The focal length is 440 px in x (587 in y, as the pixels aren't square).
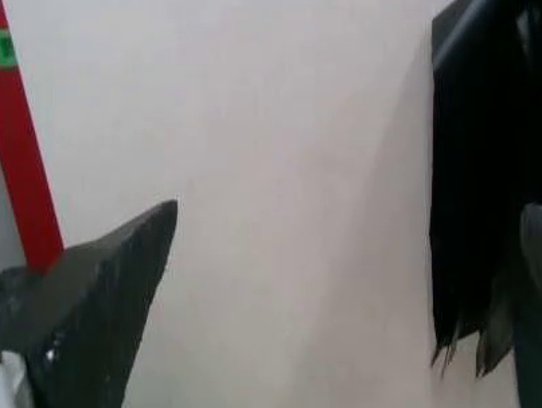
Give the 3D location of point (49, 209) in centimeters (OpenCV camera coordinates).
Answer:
(-34.6, 0.7, 72.0)

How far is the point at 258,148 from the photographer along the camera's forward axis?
0.519 metres

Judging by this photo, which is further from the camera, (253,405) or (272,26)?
(253,405)

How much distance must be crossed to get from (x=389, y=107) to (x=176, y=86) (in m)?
0.243

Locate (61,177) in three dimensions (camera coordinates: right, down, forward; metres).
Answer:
(-0.254, -0.024, 0.559)

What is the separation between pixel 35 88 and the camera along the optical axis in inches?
20.95

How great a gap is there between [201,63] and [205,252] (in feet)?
0.577

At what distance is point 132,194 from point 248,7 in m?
0.223

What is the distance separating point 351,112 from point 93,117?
11.88 inches

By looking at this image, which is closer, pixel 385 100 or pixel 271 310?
pixel 385 100

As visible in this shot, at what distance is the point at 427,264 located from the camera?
53.4cm

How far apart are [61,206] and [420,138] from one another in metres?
0.445

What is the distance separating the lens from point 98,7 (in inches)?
19.58

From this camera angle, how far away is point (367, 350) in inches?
22.69

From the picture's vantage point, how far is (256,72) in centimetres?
49.5

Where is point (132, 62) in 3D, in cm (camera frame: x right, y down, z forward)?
(-15.3, -11.9, 51.0)

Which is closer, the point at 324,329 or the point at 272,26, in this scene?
the point at 272,26

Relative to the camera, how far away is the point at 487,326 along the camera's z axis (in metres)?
0.433

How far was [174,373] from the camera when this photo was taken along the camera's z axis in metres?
0.621

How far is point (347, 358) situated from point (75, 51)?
437 millimetres

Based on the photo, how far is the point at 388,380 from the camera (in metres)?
0.586
